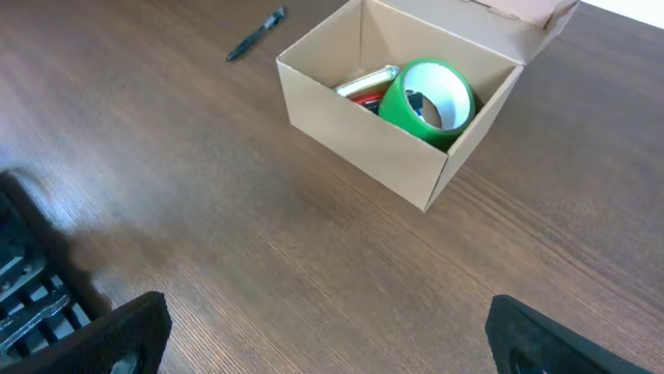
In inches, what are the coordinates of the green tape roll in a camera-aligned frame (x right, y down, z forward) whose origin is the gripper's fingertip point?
(4.3, -6.0, 10.7)
